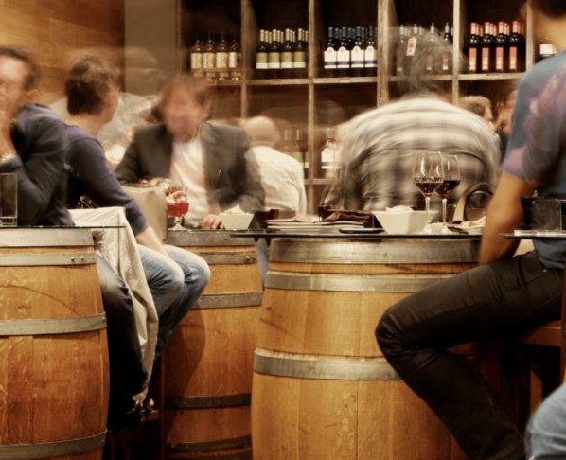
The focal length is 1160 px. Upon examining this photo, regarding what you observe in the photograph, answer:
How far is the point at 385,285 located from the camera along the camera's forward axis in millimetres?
2723

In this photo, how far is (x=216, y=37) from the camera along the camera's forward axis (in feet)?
25.9

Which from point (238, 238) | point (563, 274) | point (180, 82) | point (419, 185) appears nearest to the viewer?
point (563, 274)

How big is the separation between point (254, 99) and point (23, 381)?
4988 millimetres

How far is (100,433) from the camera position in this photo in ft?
11.2

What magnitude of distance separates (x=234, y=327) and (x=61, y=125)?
1.05 metres

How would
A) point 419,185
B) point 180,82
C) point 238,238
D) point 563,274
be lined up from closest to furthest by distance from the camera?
point 563,274, point 419,185, point 238,238, point 180,82

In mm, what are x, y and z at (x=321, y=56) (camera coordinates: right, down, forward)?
(257, -1166, 7813)

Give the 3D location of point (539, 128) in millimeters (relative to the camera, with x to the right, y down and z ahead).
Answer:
(559, -222, 2534)

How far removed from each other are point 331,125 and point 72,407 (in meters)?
4.90

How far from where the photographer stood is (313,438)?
2.72 m

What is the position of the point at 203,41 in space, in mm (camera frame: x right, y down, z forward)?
(-545, -1286, 7939)

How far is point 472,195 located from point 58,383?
1312mm

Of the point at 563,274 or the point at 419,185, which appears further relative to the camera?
the point at 419,185

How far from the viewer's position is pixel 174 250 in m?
4.31

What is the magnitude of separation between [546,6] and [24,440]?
182 centimetres

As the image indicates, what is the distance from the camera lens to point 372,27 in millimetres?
7662

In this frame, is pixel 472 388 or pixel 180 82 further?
pixel 180 82

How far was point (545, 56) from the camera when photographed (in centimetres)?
717

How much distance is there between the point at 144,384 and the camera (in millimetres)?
3800

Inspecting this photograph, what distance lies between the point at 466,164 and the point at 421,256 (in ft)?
5.54

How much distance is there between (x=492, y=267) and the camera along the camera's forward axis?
256 cm
